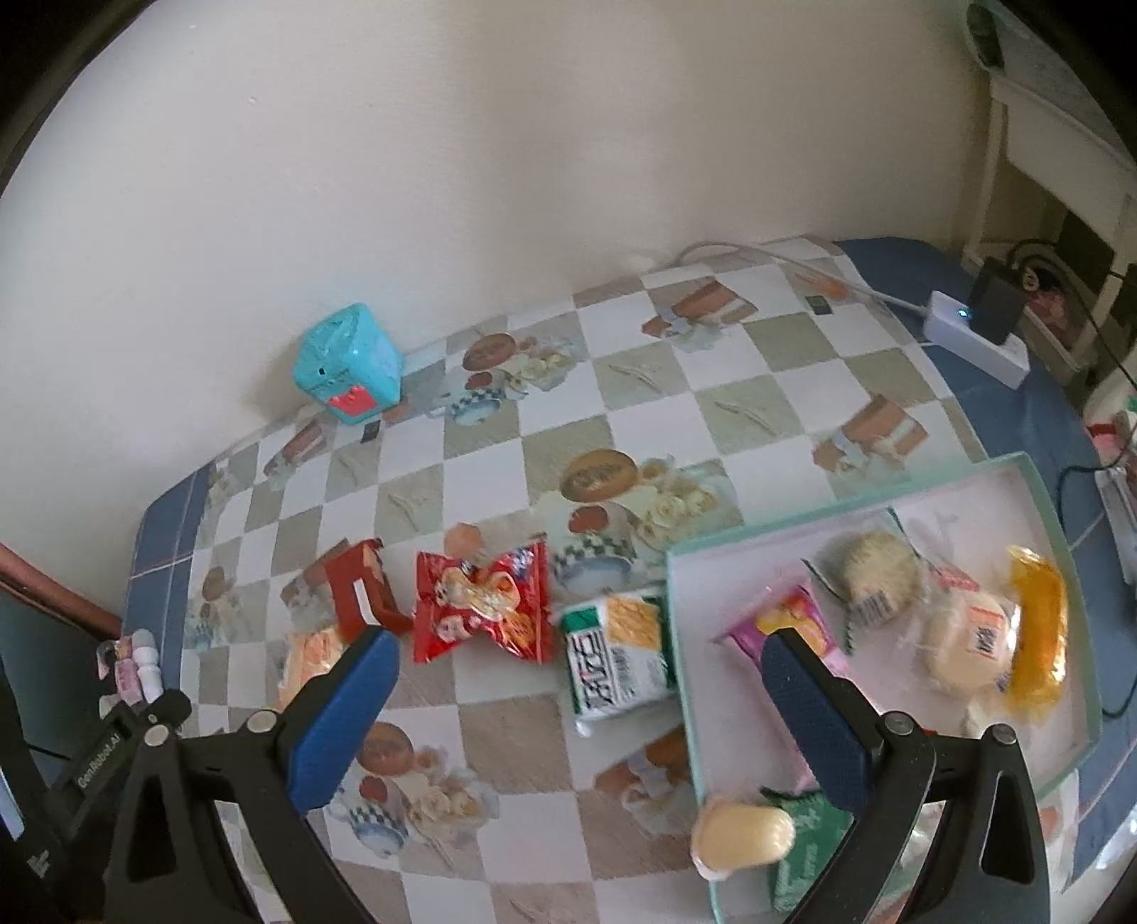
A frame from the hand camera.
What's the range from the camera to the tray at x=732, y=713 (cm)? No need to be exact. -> 21
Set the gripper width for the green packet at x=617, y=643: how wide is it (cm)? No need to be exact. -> 5
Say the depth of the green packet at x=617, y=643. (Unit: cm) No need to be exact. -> 22
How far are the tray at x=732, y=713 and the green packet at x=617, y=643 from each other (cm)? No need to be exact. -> 8
